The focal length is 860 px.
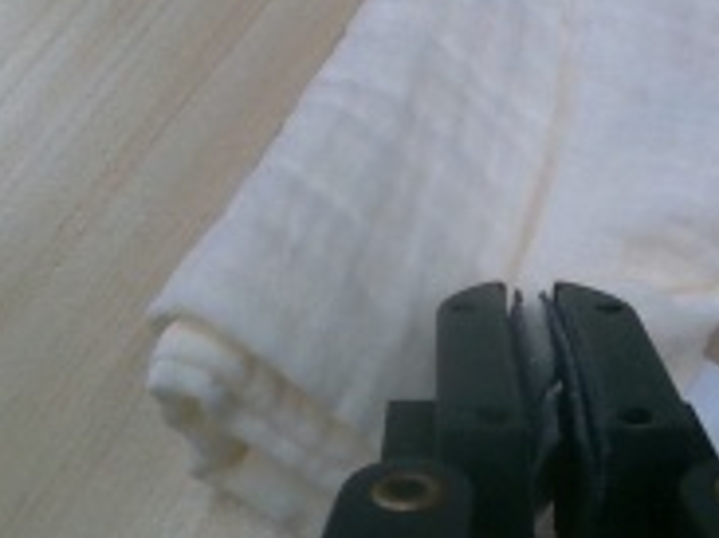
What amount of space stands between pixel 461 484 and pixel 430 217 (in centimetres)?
5.1

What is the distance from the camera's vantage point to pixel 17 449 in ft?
0.425

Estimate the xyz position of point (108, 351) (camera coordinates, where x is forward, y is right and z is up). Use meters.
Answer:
(0.135, -0.038, -0.013)

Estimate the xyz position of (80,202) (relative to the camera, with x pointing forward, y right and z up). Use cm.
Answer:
(14.8, -4.6, 1.1)

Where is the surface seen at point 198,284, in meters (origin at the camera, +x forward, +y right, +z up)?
(0.101, -0.018, -0.002)

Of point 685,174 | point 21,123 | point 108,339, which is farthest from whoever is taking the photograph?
point 21,123

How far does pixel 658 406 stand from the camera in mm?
74

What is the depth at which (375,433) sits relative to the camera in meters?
0.096

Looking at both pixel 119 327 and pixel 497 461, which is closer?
pixel 497 461

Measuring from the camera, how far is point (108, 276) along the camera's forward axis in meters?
0.141

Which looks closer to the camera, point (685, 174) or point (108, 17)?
point (685, 174)

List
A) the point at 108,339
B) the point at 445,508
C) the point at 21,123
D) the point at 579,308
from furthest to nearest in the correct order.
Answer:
the point at 21,123, the point at 108,339, the point at 579,308, the point at 445,508

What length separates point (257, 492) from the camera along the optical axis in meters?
0.103

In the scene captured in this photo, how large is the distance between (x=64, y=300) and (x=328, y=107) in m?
0.053

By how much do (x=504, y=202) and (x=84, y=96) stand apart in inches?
3.26

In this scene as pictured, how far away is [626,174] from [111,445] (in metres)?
0.084

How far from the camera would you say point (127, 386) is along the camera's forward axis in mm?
131

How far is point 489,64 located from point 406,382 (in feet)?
0.196

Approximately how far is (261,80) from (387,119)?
0.041 m

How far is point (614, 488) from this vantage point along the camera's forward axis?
0.236ft

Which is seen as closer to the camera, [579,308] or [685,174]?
[579,308]

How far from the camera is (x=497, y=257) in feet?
0.371

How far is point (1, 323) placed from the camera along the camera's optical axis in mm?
140
